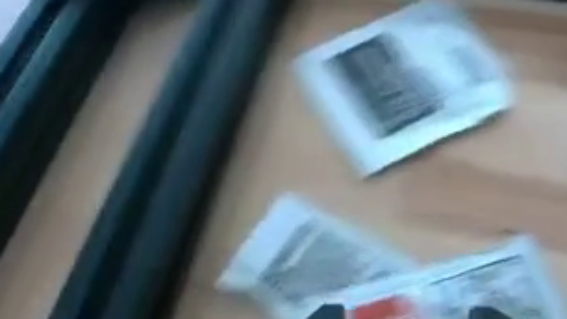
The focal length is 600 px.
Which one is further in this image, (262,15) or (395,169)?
(262,15)

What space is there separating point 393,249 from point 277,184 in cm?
3.9

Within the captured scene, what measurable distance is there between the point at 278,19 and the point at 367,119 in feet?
0.167

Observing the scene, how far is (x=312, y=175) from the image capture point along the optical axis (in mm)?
172

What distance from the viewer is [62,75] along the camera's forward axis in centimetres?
19.1

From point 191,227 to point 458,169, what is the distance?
75mm

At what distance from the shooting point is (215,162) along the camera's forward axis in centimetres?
17.5

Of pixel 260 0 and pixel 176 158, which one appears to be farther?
pixel 260 0

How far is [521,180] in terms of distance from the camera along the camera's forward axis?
159 mm

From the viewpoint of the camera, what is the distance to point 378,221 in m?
0.160

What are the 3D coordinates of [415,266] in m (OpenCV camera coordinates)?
(0.034, 0.027, 0.150)

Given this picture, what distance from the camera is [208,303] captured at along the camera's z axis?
6.11 inches

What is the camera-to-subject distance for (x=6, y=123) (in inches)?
6.99

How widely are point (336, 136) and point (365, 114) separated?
0.011 meters

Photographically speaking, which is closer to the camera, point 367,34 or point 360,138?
point 360,138

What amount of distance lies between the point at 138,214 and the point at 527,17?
0.441 feet

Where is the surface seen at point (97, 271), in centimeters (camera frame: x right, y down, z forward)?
(-4.4, 2.7, 14.9)

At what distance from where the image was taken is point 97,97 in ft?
0.654

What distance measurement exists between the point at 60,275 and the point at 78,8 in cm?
8.4

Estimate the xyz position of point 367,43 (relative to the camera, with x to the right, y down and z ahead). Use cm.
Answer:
(2.7, -3.7, 19.5)

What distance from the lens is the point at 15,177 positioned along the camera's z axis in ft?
0.579
